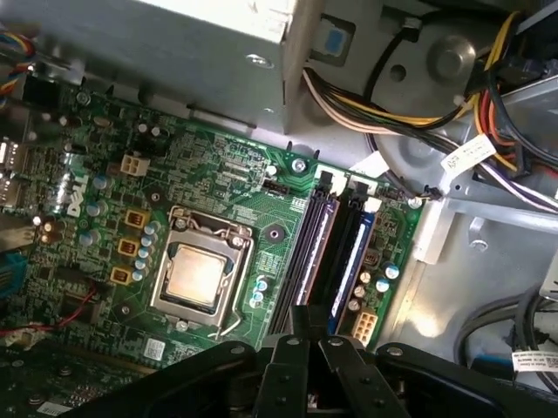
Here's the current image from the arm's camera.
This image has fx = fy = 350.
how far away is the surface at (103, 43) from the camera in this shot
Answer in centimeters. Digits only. 10.9
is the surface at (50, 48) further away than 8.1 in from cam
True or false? false
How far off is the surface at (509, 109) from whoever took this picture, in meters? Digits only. 0.157
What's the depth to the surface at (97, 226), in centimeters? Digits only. 21.0
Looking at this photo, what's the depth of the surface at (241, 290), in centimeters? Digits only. 21.1
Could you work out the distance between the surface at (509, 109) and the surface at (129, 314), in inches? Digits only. 9.4
